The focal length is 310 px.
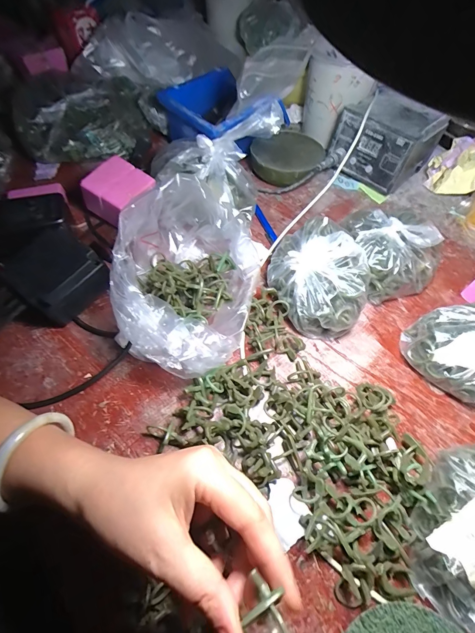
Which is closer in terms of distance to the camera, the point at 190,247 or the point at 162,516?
the point at 162,516

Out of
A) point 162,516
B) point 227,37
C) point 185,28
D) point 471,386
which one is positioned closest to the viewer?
point 162,516

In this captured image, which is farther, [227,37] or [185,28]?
[227,37]

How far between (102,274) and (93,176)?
140mm

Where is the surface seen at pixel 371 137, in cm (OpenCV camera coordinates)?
(18.8, -25.2, 43.9)

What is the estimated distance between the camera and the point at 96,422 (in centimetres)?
29.3

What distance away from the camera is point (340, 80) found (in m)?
0.448

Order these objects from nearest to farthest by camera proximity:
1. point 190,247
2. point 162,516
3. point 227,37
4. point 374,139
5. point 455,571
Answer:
point 162,516
point 455,571
point 190,247
point 374,139
point 227,37

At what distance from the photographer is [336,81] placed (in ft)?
1.475

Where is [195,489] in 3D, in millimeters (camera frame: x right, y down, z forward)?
(-24, 100, 180)

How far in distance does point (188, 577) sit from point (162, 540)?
0.022 metres

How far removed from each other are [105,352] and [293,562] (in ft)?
0.835

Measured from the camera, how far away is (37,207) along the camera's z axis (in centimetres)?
37.8

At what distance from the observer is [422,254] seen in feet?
1.166

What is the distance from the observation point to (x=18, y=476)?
201 mm

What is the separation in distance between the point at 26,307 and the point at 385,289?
0.378 m

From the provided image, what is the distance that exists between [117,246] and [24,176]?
301 mm

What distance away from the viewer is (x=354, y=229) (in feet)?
1.246

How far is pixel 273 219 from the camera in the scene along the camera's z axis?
1.466ft

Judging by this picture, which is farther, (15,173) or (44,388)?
(15,173)

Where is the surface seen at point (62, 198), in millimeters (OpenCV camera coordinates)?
(-217, -146, 385)

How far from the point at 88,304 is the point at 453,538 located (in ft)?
1.289

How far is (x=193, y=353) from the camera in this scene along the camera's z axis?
0.273 meters
